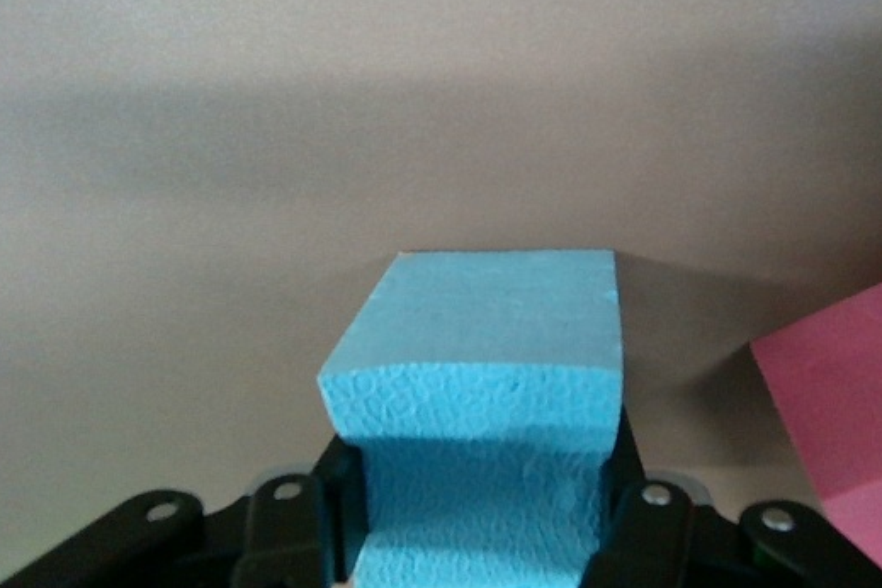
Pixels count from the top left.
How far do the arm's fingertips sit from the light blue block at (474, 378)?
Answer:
The light blue block at (474, 378) is 5.1 cm away.
